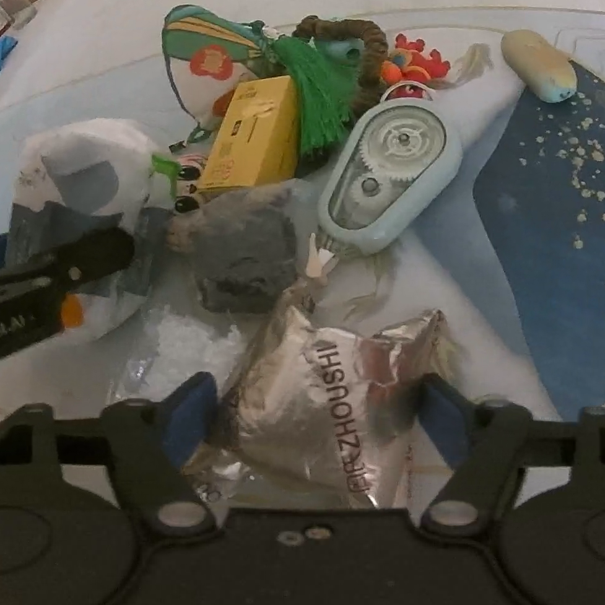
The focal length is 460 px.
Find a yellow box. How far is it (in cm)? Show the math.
Position in the image: (259, 139)
Edge pixels: (217, 134), (298, 134)
Apparent span = 298 - 217 = 81 px
Actual span ≈ 3.9 cm
Depth = focal length * actual span / apparent span = 460 * 3.9 / 81 = 22.1 cm
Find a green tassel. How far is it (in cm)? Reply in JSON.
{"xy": [322, 98], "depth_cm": 22.0}
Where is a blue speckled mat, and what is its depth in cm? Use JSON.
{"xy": [589, 236], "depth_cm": 17.2}
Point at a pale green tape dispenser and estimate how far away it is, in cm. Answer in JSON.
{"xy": [387, 177], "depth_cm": 19.4}
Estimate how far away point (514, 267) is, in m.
0.177
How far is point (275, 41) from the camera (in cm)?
23.3
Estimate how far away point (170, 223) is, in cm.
20.6
